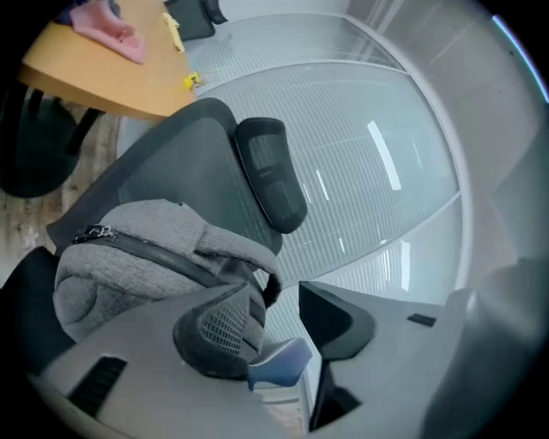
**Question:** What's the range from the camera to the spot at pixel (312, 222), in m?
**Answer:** The depth is 0.519 metres.

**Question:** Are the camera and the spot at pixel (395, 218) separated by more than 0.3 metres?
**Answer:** Yes.

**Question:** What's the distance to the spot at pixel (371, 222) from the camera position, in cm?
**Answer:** Approximately 51.8 centimetres.

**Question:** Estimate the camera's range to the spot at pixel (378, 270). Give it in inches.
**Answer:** The camera is 20.9 inches from the spot at pixel (378, 270).

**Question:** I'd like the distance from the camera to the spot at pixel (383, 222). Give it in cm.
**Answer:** It's 51.7 centimetres away.

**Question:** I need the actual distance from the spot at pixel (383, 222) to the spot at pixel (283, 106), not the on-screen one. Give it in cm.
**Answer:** I get 70.6 centimetres.

